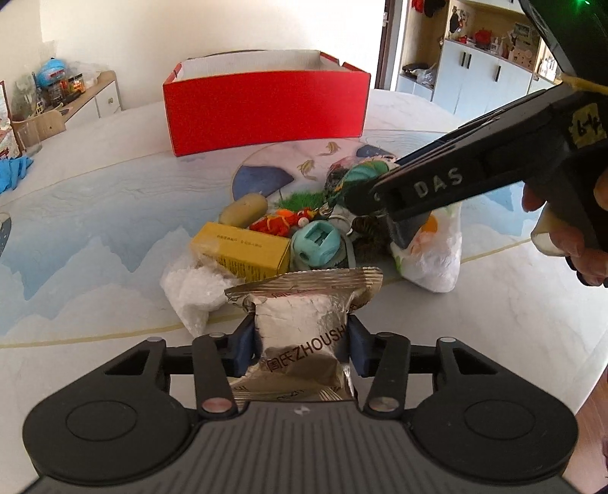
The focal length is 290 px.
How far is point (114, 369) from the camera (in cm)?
7.0
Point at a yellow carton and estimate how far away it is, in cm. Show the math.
Position in the image: (243, 251)
Edges: (190, 243), (289, 265)
Apparent size = sqrt((289 - 190)^2 + (265 - 243)^2) = 101 px
Actual size ≈ 7.5 cm
Distance = focal length * actual size / apparent size = 290 * 7.5 / 101 = 21.5 cm
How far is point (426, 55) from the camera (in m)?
2.457
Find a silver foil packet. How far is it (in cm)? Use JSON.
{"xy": [304, 327], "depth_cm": 12.6}
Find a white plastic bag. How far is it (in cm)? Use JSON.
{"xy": [433, 255], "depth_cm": 18.2}
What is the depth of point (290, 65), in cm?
47.2
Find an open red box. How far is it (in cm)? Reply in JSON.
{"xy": [266, 110], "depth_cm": 34.1}
